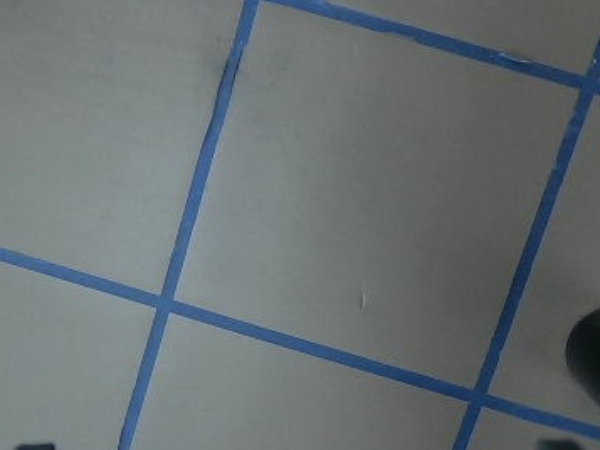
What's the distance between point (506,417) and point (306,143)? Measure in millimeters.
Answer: 250 mm
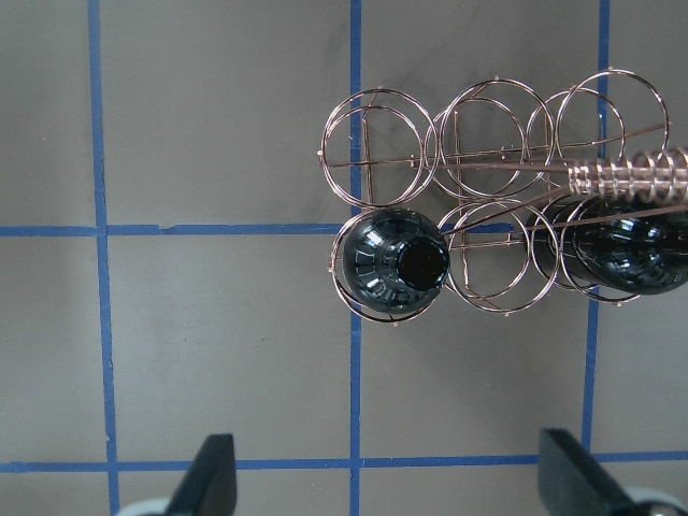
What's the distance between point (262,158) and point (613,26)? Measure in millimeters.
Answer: 357 mm
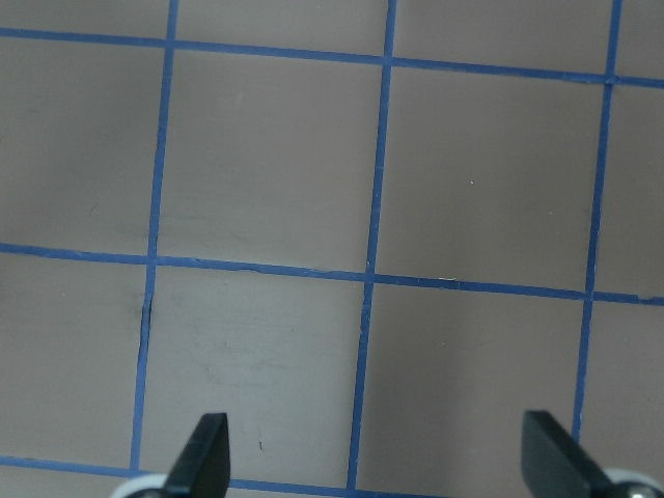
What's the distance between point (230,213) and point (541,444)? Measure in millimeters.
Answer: 442 mm
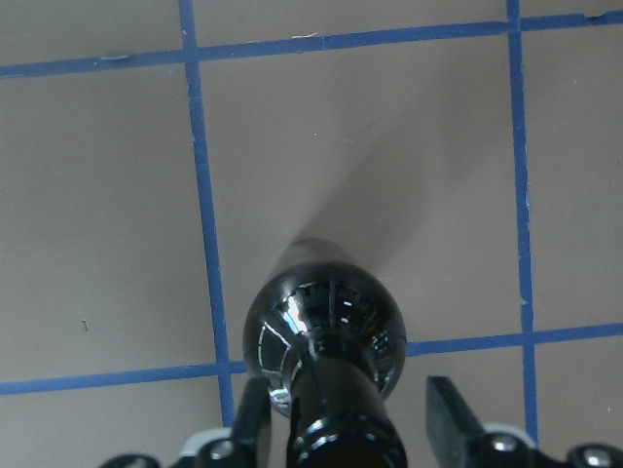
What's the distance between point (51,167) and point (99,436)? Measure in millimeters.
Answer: 213 mm
